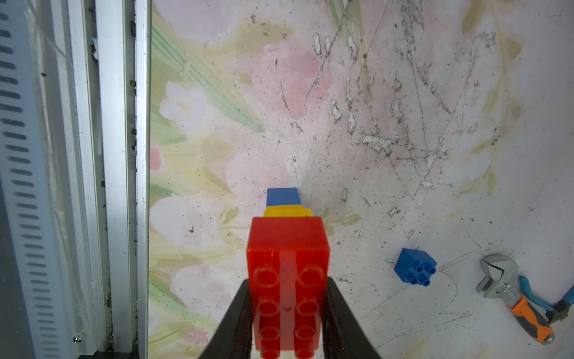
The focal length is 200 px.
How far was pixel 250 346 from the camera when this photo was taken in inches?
3.47

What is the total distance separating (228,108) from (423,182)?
219 millimetres

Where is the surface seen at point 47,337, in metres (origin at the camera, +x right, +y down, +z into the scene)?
(-0.292, 0.186, 0.248)

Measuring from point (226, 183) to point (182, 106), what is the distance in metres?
0.078

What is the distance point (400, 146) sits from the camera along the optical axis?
0.209 meters

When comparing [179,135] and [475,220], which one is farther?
[475,220]

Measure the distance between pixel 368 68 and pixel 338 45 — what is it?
0.112 ft

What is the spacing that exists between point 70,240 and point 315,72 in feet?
0.985

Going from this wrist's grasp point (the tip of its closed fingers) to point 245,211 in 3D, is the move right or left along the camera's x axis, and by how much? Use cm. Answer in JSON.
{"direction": "left", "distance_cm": 4.2}

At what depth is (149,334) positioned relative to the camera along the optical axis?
0.262m

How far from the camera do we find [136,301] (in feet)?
0.816

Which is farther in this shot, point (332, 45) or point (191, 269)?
point (191, 269)

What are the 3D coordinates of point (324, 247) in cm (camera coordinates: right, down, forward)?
(1.5, 2.6, 7.7)

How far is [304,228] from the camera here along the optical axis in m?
0.086

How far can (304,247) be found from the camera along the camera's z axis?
3.03 inches

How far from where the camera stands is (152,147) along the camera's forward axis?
194mm

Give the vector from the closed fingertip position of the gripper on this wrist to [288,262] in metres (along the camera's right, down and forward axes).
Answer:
(0.001, -0.019, -0.017)

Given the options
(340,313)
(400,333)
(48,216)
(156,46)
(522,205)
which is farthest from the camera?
(400,333)

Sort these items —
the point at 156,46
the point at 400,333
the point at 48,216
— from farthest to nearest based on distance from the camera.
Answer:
the point at 400,333, the point at 48,216, the point at 156,46

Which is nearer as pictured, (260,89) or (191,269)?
(260,89)

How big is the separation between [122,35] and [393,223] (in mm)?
314

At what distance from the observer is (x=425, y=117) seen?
20.2cm

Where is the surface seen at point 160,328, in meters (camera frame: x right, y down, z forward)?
(-0.160, 0.185, 0.260)

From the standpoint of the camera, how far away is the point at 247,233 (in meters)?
0.227

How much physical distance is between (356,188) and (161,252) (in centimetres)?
22.8

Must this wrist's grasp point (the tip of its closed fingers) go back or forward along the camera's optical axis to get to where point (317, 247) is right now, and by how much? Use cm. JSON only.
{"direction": "back", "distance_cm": 1.8}

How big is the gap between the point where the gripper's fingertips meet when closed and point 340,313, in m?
0.031
